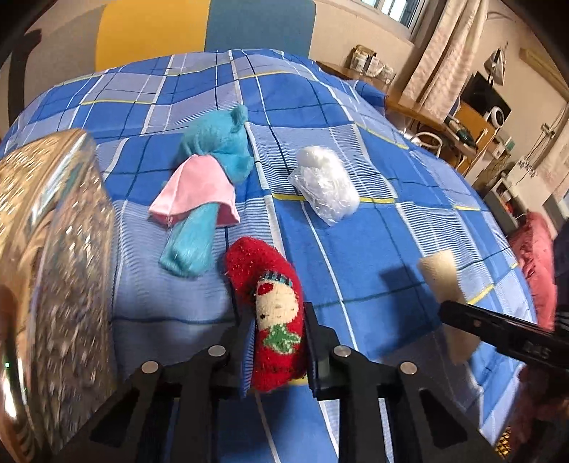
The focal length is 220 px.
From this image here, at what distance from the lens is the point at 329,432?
3.71 inches

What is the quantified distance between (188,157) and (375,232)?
0.633 ft

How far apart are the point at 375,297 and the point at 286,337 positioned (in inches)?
4.48

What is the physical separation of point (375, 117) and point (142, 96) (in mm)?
488

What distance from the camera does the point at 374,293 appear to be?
0.563 feet

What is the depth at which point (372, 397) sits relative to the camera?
0.155ft

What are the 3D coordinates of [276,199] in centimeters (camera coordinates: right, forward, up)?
(-0.7, 20.7, 3.0)

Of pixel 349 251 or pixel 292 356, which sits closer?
pixel 292 356

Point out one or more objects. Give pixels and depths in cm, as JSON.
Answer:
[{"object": "pink cloth", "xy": [197, 193], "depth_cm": 14.7}, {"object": "red sock", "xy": [275, 323], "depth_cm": 9.0}]

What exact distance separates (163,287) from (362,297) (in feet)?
0.495

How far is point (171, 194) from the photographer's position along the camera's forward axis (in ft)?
0.494

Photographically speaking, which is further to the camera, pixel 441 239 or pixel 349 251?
pixel 441 239

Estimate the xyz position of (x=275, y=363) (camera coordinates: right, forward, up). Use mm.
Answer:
(-4, 80, -54)

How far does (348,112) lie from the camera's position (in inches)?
13.06

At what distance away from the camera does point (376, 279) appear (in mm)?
182

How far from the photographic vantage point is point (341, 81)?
522 mm

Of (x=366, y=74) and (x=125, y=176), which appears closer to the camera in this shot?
(x=125, y=176)

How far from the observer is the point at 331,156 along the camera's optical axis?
19.9 cm
